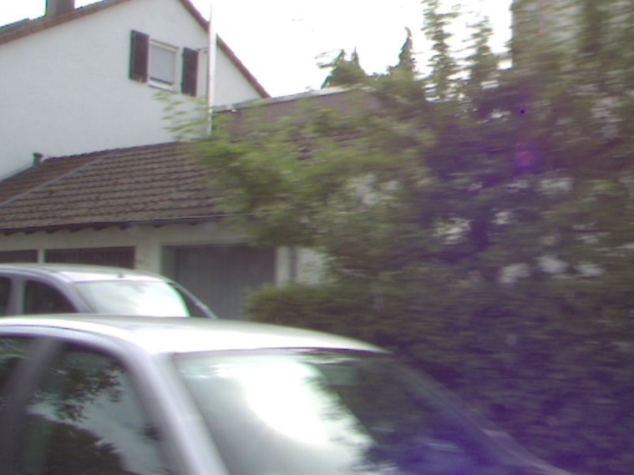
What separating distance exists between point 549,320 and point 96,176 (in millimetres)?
13179

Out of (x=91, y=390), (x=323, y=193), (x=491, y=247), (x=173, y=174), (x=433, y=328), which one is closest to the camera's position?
(x=91, y=390)

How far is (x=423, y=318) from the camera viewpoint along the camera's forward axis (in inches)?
218

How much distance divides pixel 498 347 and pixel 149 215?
8.02 m

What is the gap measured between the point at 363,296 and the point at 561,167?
168cm

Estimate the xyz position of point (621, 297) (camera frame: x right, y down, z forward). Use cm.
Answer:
(178, 34, 458)

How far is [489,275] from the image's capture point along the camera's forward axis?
5545 mm

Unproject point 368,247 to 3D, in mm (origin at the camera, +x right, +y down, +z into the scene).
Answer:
(406, 73, 6295)

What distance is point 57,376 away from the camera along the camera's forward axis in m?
2.85

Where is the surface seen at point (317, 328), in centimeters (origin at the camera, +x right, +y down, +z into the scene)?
(2, 66, 626)

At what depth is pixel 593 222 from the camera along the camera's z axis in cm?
585

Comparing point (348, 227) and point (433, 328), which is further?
point (348, 227)

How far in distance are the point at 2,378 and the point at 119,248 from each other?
9.70 metres

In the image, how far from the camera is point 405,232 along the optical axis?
21.0ft

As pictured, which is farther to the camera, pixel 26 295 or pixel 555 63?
pixel 26 295

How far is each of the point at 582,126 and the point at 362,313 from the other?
2.10m

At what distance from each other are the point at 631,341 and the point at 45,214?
11984 millimetres

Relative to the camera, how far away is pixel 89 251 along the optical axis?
541 inches

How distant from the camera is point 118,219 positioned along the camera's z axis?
12.7 metres

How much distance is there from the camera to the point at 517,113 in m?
5.12

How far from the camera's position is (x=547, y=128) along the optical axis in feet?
20.3

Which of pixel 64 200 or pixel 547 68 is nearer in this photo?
pixel 547 68

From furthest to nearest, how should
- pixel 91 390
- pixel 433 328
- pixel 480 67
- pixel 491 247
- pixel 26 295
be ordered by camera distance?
pixel 26 295
pixel 491 247
pixel 433 328
pixel 480 67
pixel 91 390
